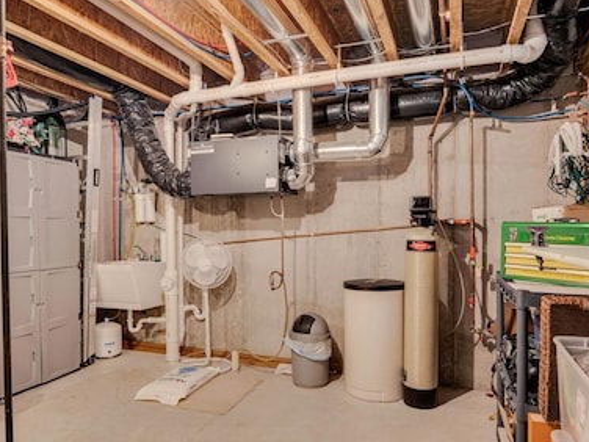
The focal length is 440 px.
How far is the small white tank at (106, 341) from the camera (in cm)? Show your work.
Edge pixels: (108, 318), (108, 358)
True size ≈ 37.3 cm
Apparent size = 358 - 318 = 40 px
Distance from the camera = focal length × true size / apparent size = 440 × 37.3 / 40 = 410.3 cm
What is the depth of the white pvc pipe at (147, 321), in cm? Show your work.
Edge pixels: (126, 316), (164, 322)
True size ≈ 37.2 cm
Apparent size = √((164 - 126)² + (322 - 316)²) = 38 px
Distance from the camera = focal length × true size / apparent size = 440 × 37.2 / 38 = 430.7 cm
